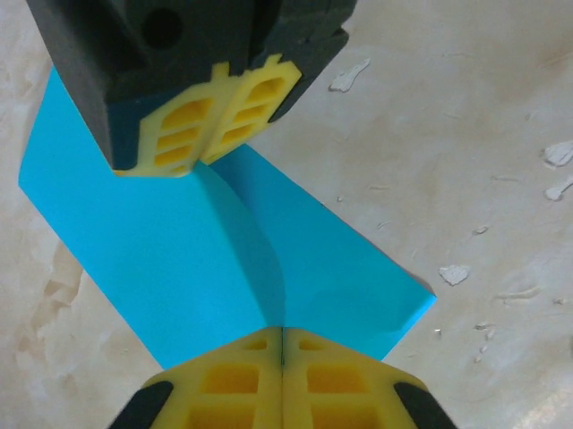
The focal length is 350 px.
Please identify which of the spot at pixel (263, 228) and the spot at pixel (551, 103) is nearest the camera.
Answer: The spot at pixel (551, 103).
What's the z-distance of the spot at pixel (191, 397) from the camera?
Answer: 6.0 centimetres.
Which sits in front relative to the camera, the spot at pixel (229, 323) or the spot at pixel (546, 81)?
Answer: The spot at pixel (546, 81).
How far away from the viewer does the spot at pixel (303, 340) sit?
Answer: 8.3 centimetres.
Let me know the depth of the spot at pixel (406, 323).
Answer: 11.7 centimetres.
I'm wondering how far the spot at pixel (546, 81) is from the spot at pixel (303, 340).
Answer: 10.7 centimetres.
